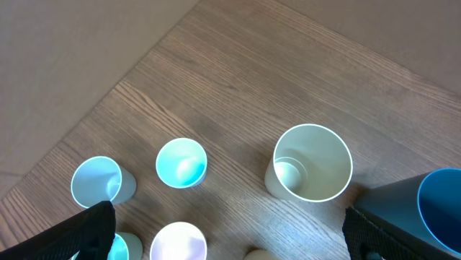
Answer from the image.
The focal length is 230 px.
Operator: What's the sideways correction so the jaws line up with the outer blue cup seen at (416, 202)? Tell me briefly.
Robot: Roughly 0.208m right for the outer blue cup seen at (416, 202).
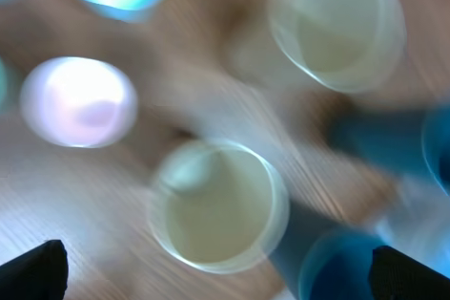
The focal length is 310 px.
Operator: What's the sideways correction so the jaws line up with the outer blue cup seen at (422, 133)? Tell me briefly.
Robot: Roughly 0.172m right for the outer blue cup seen at (422, 133).
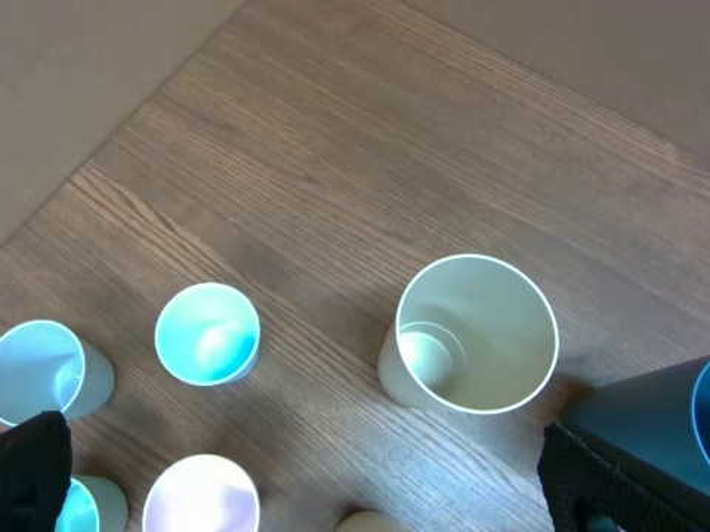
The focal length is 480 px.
Operator: What's the sideways correction so the jaws line up with the outer blue cup seen at (690, 415)? Tell me briefly.
Robot: Roughly 0.208m right for the outer blue cup seen at (690, 415).
